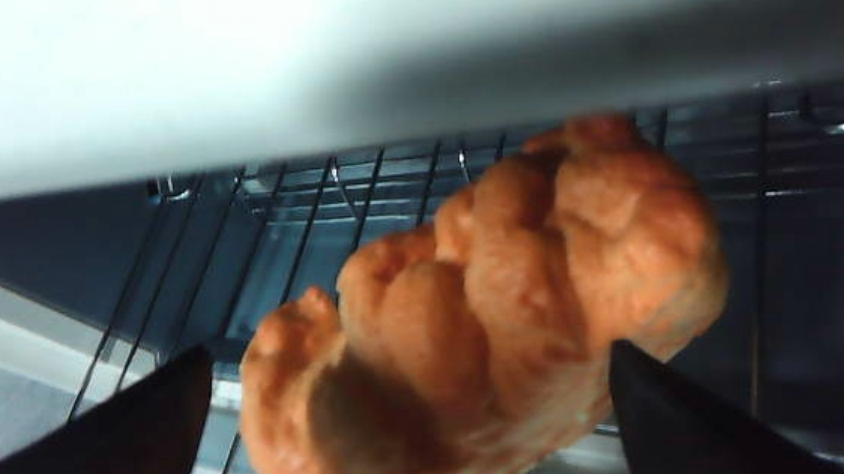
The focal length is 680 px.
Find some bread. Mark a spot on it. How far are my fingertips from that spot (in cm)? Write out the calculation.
Where the fingertips would meet: at (415, 365), depth ~ 12.3 cm
Bread: at (488, 326), depth ~ 12.1 cm
Ahead = object depth - fingertip depth = 12.1 - 12.3 = -0.2 cm
Right of the fingertips ~ 1.3 cm
Down from the fingertips ~ -0.8 cm
Straight-line distance = sqrt(ahead**2 + right**2 + down**2) = sqrt((-0.2)**2 + 1.3**2 + (-0.8)**2) = 1.5 cm
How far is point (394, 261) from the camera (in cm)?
13.7
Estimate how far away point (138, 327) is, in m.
0.277
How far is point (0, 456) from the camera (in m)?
0.396
